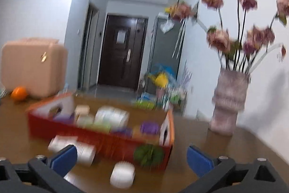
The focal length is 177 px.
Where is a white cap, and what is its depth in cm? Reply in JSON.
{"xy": [122, 174], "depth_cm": 28.3}
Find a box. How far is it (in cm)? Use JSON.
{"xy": [98, 136], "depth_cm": 32.3}
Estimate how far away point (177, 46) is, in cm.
295.7
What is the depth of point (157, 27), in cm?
292.0
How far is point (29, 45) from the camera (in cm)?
59.0
